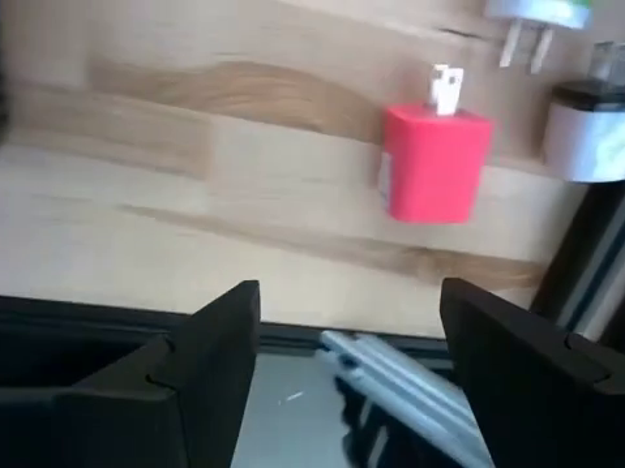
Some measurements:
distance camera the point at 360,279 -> Approx. 0.208 meters
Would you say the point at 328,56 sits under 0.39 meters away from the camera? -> Yes
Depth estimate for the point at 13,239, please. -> Approx. 0.181 meters
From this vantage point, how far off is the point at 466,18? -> Approx. 0.159 meters
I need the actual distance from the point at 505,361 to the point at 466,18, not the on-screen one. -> Approx. 0.136 meters
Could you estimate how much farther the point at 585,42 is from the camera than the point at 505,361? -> Approx. 0.091 meters
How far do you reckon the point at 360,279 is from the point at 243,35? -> Approx. 0.119 meters
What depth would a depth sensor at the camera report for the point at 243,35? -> Approx. 0.154 meters
